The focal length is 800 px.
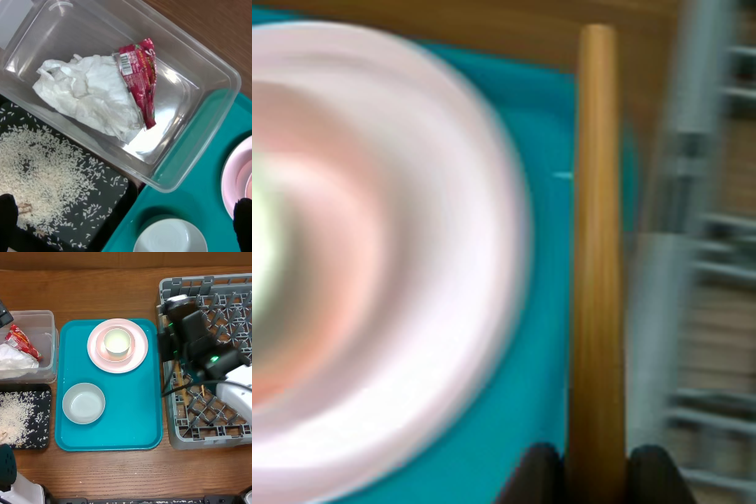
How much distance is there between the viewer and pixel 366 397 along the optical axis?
0.963ft

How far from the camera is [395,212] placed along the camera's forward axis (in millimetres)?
312

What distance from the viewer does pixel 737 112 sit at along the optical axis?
307 mm

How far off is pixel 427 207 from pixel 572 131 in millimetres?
65

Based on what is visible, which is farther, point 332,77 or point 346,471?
point 332,77

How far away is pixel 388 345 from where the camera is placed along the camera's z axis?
0.296 m

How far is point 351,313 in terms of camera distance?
270 mm

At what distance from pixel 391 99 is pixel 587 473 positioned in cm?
25.2

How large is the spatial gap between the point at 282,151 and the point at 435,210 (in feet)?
0.198

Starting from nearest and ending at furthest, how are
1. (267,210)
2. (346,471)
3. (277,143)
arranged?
1. (267,210)
2. (346,471)
3. (277,143)

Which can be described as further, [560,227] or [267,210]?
[560,227]

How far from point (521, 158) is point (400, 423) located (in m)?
0.111

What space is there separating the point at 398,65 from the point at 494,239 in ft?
0.265

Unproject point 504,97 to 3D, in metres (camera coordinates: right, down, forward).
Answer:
(0.001, -0.063, 0.324)

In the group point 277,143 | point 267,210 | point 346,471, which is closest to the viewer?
point 267,210

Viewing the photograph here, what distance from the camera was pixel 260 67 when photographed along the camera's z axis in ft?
1.086

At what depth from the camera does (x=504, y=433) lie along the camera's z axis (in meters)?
0.290

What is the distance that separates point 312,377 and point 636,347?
0.116 meters

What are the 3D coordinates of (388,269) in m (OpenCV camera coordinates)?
(-0.041, 0.006, 0.300)

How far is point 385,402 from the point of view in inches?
11.44

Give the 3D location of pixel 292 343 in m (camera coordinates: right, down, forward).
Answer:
(-0.060, 0.026, 0.242)

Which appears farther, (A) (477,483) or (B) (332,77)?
(B) (332,77)

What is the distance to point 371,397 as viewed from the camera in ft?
0.962
